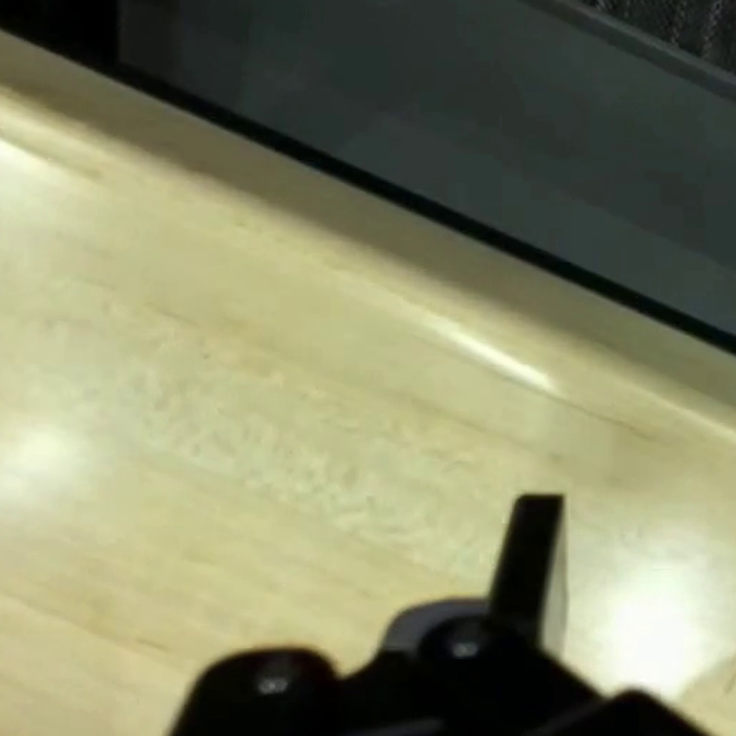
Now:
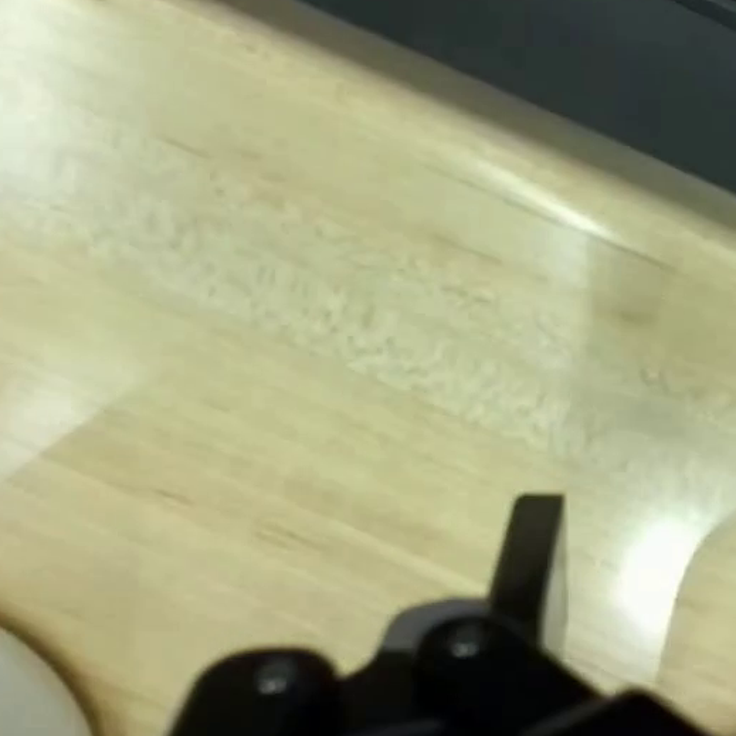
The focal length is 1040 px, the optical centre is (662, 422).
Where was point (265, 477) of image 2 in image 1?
[248, 627]
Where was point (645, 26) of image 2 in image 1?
[633, 91]
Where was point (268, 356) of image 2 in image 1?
[252, 512]
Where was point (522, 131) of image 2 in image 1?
[504, 300]
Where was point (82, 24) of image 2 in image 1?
[74, 198]
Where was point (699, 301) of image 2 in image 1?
[677, 468]
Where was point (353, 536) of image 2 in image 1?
hidden
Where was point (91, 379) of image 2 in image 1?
[76, 531]
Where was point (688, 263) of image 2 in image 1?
[666, 432]
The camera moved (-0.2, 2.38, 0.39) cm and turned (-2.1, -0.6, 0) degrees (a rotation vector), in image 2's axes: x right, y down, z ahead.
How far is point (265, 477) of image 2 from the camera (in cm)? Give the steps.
In image 1: (248, 627)
Lens distortion: small
With the camera's turn undone = (248, 627) rotated by (2.1, 0.6, 0) degrees = (263, 587)
Parallax in y = 587 − 477 = 110 px
Pixels from centre = 587 − 422 = 165 px
Depth = (focal length × move down − pixels from centre × move ahead) / parallax = (1040 × 2.38 − 165 × 0.39) / 110 = (2475.2 − 64.35) / 110 = 2410.85 / 110 = 21.9 cm
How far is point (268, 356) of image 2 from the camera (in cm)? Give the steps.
In image 1: (252, 512)
Lens distortion: small
With the camera's turn undone = (252, 512) rotated by (2.1, 0.6, 0) degrees = (266, 473)
Parallax in y = 473 − 356 = 117 px
Pixels from centre = 473 − 422 = 51 px
Depth = (focal length × move down − pixels from centre × move ahead) / parallax = (1040 × 2.38 − 51 × 0.39) / 117 = (2475.2 − 19.89) / 117 = 2455.31 / 117 = 21.0 cm
